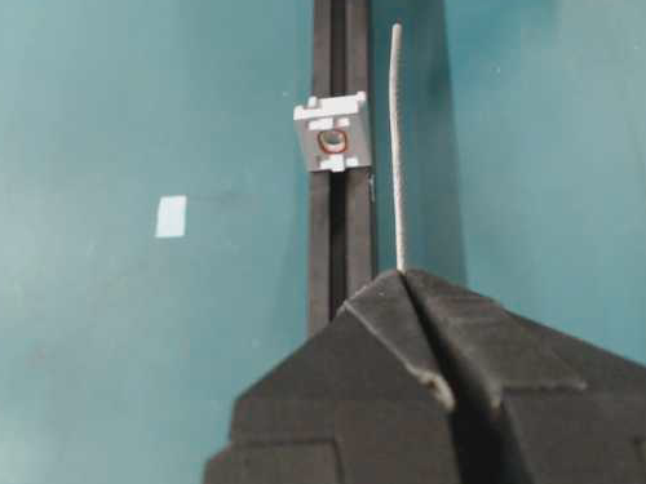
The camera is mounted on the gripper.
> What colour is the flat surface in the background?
Blue-green
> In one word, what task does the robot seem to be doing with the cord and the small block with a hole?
Threading
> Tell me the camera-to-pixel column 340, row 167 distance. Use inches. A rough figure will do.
I'd say 10 inches.
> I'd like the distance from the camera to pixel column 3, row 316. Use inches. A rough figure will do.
It's roughly 12 inches from the lens.
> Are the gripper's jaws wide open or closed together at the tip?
Closed together
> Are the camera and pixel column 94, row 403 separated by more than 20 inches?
no
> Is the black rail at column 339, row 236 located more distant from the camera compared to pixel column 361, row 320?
yes
